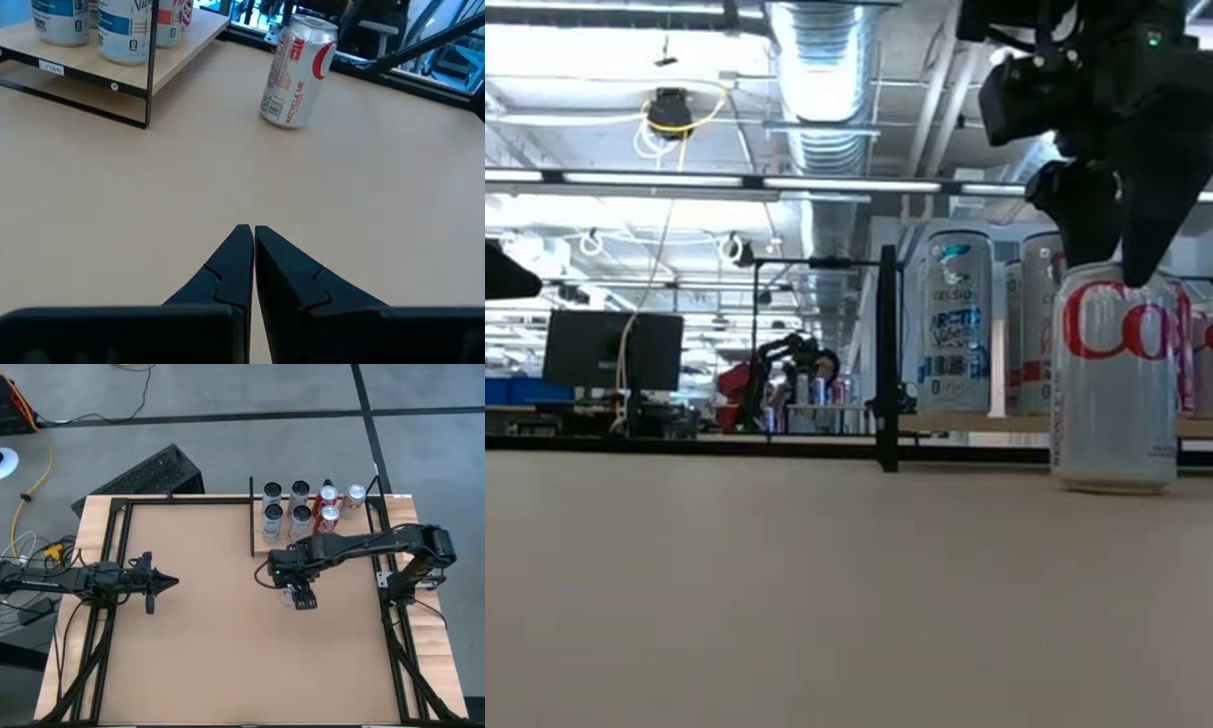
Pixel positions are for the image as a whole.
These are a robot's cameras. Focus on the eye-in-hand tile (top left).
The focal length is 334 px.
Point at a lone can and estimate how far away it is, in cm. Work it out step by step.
Position in the image: (296, 72)
Opposite edges: (275, 126), (317, 16)
Size in the image = √((317 − 275)² + (126 − 16)²) = 118 px
Real size ≈ 13.8 cm
Depth = focal length × real size ÷ size in the image = 334 × 13.8 ÷ 118 = 39.1 cm
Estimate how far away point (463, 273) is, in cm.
29.5
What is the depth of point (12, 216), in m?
0.246
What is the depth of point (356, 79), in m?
0.699
